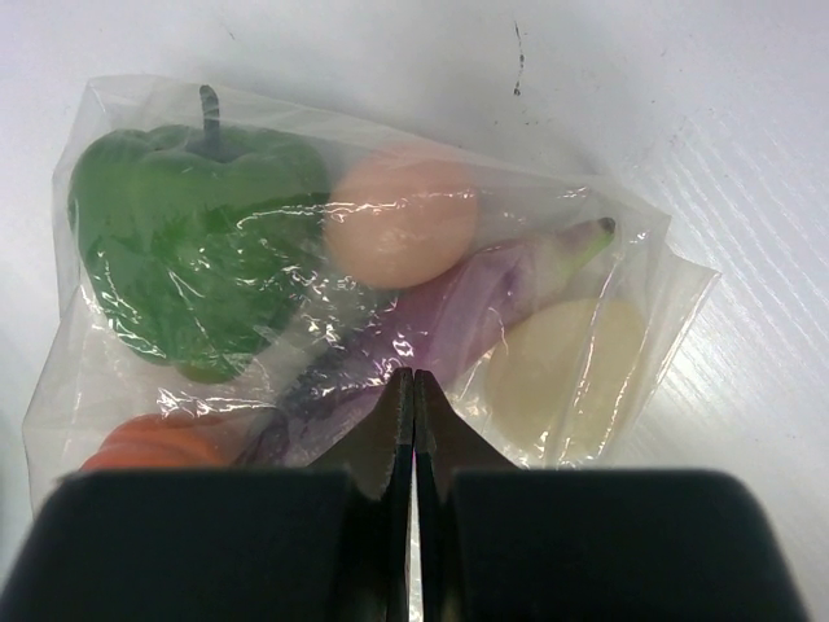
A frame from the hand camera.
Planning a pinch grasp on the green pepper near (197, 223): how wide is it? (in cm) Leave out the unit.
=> 8
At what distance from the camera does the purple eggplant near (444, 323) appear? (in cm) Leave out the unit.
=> 17
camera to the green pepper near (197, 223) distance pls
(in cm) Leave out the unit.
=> 15
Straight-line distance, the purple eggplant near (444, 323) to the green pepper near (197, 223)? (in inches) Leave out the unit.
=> 3
